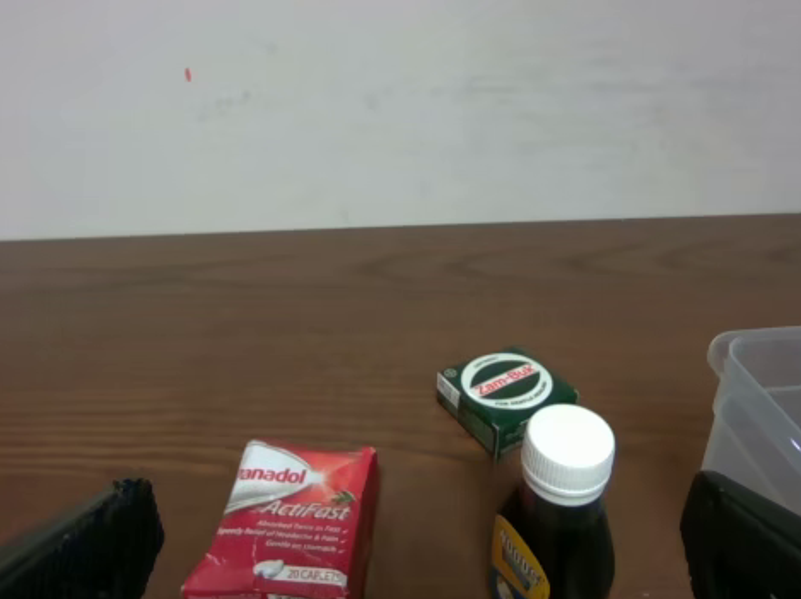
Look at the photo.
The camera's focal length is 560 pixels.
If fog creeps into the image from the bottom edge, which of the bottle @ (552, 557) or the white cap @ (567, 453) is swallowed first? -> The bottle.
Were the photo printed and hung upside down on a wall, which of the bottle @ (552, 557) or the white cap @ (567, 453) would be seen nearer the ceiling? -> The bottle.
